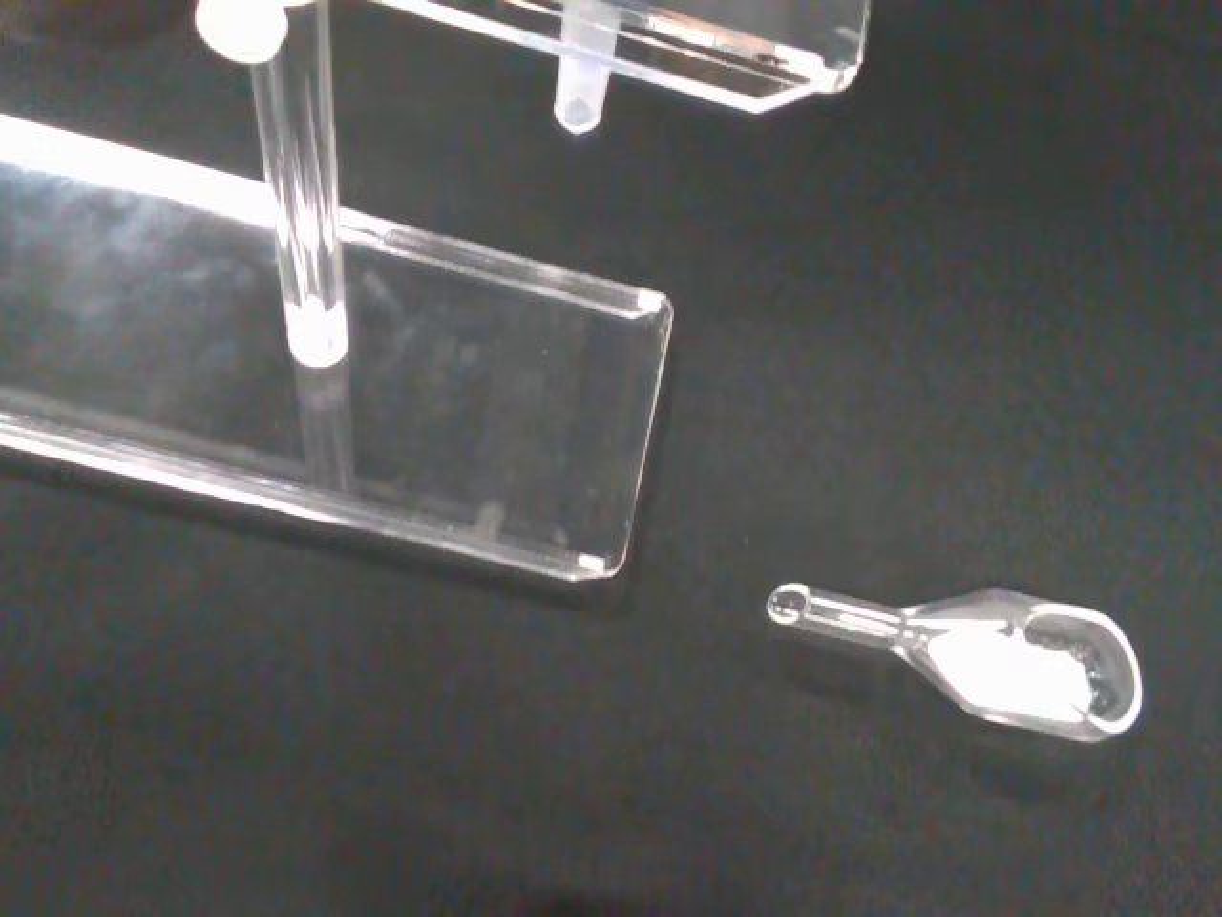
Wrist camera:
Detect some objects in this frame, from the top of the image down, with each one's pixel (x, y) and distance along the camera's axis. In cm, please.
- clear test tube: [293, 90]; 24.3 cm
- clear acrylic rack: [273, 346]; 34.1 cm
- clear glass scoop: [1011, 658]; 33.3 cm

